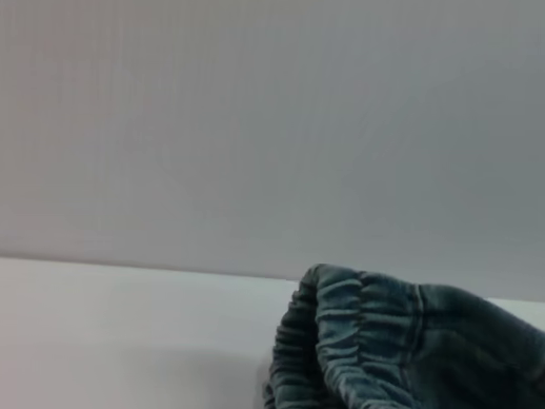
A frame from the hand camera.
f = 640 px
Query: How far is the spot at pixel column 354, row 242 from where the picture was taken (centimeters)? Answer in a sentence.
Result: The z-distance from the camera to the spot at pixel column 354, row 242 is 36.5 cm.
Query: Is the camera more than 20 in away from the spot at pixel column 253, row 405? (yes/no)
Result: No
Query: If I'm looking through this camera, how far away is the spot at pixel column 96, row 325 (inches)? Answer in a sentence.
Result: The camera sees the spot at pixel column 96, row 325 at a depth of 12.7 in.
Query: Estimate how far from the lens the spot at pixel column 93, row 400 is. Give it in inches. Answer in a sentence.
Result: Looking through the camera, the spot at pixel column 93, row 400 is about 11.1 in away.
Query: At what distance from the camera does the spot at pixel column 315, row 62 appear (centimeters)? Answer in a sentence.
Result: The spot at pixel column 315, row 62 sits 30.1 cm from the camera.
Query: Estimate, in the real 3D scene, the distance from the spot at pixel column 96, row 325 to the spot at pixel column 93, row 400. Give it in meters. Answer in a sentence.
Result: The Euclidean distance from the spot at pixel column 96, row 325 to the spot at pixel column 93, row 400 measures 0.048 m.
